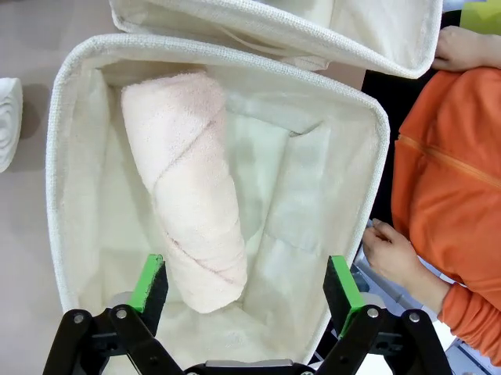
Can I get the width of the pink towel? Answer in inches. Leave out the unit. Answer: 2.5
